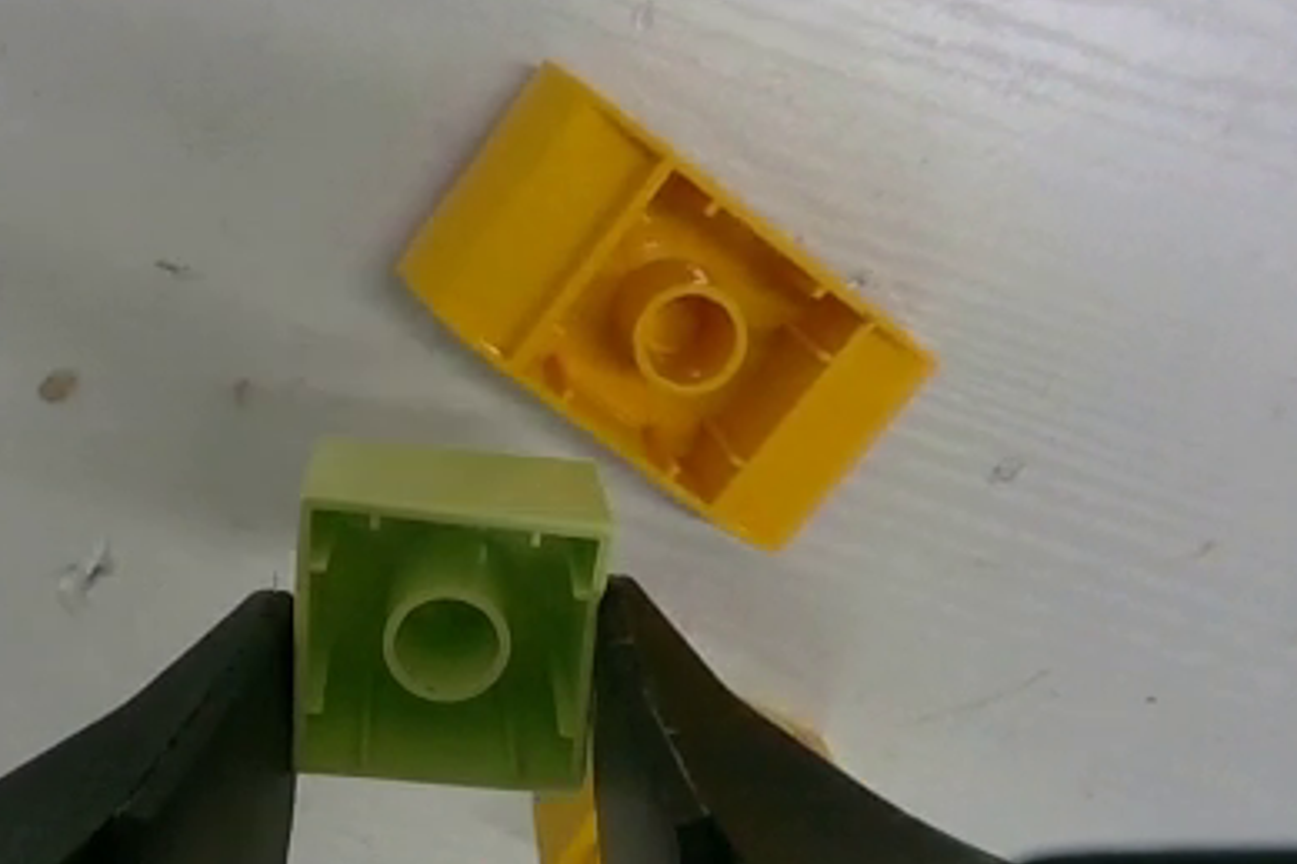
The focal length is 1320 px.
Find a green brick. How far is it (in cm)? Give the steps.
Pixel: (445, 565)
Opposite edges: (433, 779), (461, 453)
Size in pixels = √((461 - 433)² + (779 - 453)²) = 327 px
True size ≈ 3.5 cm
Depth = focal length × true size / size in pixels = 1320 × 3.5 / 327 = 14.1 cm
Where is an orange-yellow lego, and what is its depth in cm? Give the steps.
Pixel: (588, 261)
Opposite edges: (466, 168), (853, 464)
Size in pixels = √((853 - 466)² + (464 - 168)²) = 487 px
True size ≈ 6.0 cm
Depth = focal length × true size / size in pixels = 1320 × 6.0 / 487 = 16.3 cm
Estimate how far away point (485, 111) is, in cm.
16.6
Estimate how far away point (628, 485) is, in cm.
18.2
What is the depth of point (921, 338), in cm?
17.6
